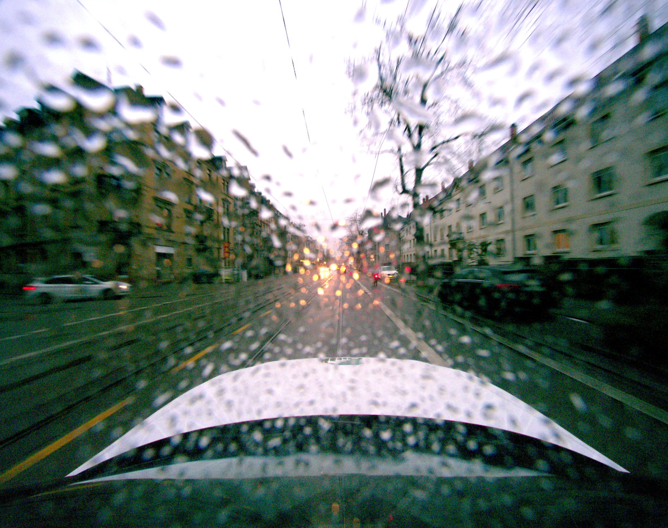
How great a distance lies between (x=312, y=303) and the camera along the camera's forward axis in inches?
434

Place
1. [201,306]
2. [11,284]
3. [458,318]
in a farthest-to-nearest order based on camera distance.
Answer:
[11,284] → [201,306] → [458,318]

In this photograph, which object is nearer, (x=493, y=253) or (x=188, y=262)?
(x=493, y=253)

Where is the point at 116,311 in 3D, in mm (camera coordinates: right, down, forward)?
(-9269, 2012, 10406)

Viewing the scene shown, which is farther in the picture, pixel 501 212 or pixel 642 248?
pixel 501 212

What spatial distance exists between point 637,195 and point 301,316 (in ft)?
57.4

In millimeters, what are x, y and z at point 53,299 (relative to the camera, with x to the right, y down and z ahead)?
(-15908, 2022, 13943)

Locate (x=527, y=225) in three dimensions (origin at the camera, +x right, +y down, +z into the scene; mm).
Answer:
(15049, -2895, 19922)

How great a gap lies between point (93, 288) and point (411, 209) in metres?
19.4

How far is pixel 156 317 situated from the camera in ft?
28.8

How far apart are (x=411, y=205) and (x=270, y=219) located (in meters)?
51.8

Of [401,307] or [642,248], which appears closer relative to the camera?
[401,307]

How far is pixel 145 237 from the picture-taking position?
21.5 meters

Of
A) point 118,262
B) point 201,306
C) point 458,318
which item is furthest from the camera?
point 118,262

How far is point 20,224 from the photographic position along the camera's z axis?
25.7 meters

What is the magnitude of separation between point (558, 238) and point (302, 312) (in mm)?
18994

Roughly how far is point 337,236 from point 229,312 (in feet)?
162

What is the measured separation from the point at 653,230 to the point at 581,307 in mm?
9748

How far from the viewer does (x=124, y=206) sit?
23.5 metres

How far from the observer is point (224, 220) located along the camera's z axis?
36.6m

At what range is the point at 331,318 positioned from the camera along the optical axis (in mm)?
7616

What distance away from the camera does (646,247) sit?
12.3 m

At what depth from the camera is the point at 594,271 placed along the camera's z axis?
9402mm
